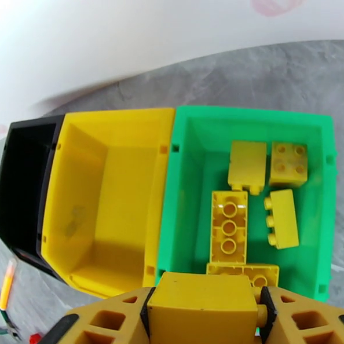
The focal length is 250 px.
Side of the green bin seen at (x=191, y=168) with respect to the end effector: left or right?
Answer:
left
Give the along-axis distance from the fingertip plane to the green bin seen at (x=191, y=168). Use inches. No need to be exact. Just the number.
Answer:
5
